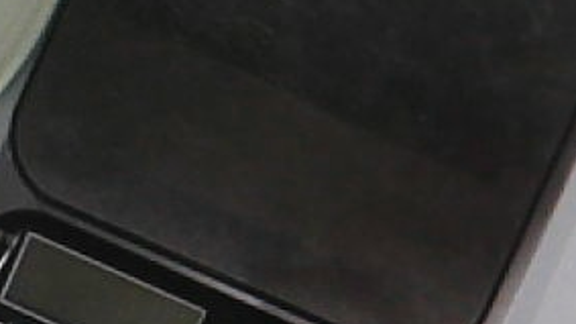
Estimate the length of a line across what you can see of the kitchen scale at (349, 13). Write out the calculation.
Real size ≈ 13.9 cm
Edge pixels: (53, 21), (538, 228)
Size in the image = √((538 - 53)² + (228 - 21)²) = 527 px
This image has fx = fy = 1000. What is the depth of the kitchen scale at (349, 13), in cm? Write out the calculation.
Distance from the camera = focal length × real size / size in the image = 1000 × 13.9 / 527 = 26.4 cm
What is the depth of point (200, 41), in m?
0.266
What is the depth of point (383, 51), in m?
0.264
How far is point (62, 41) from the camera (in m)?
0.267
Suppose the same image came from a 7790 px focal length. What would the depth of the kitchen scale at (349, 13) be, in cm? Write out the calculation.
Distance from the camera = focal length × real size / size in the image = 7790 × 13.9 / 527 = 205.5 cm
